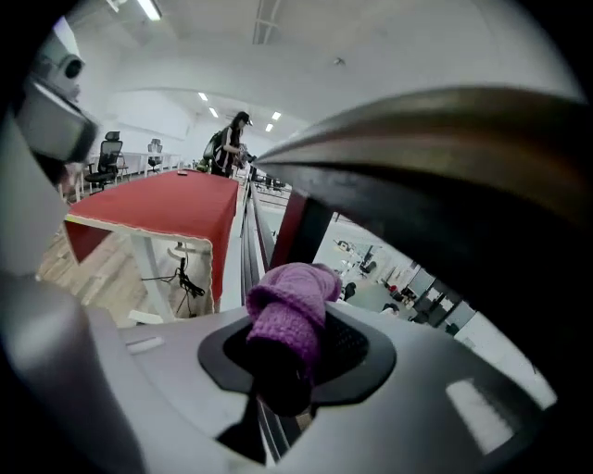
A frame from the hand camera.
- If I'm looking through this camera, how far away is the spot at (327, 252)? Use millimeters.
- Somewhere near 4502 mm.
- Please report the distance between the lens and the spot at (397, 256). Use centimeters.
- Maybe 621.4 cm.
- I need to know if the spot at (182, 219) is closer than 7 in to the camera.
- No
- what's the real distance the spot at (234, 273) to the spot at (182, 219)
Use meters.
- 0.867 m or so.
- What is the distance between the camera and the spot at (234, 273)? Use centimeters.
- The camera is 108.1 cm from the spot at (234, 273).
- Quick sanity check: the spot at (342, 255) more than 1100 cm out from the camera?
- No
